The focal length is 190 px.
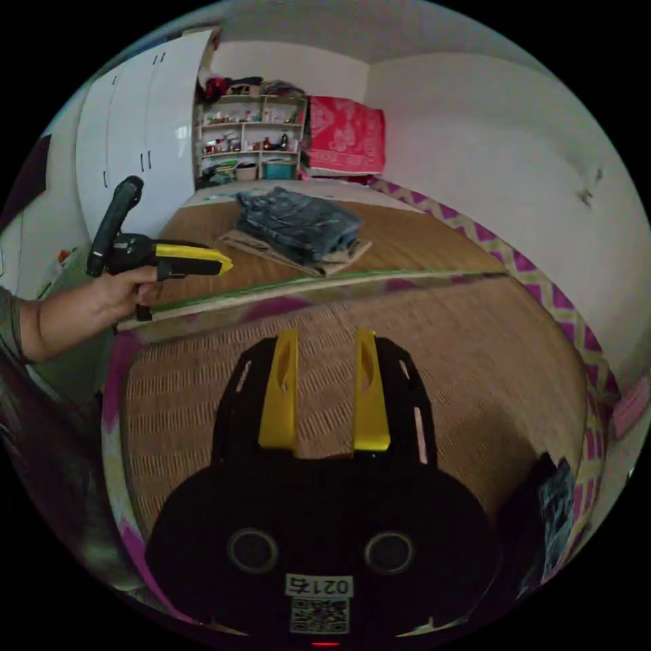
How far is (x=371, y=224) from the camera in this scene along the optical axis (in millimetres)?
946

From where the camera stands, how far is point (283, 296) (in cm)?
45.9

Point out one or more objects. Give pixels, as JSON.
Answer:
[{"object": "shelf", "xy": [247, 146]}]

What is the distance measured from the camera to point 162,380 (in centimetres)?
27.1

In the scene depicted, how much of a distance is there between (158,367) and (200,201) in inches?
57.20

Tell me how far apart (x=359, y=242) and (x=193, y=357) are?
611 mm

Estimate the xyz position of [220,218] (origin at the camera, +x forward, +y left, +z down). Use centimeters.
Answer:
(78.1, 54.8, -56.2)

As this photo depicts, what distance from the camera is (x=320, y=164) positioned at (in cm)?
176.3

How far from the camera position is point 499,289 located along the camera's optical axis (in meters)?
0.769

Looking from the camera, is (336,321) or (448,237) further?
(448,237)

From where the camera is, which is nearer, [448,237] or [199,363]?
[199,363]

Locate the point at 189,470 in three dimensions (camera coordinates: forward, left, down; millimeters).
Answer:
(193, 206, 208)

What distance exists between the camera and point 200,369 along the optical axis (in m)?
0.302

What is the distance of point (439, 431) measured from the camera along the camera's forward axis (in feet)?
0.958

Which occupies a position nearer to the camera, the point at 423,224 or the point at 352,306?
the point at 352,306

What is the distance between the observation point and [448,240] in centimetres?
107.7

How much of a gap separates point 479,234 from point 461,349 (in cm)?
155.3

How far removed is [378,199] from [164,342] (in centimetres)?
201.5
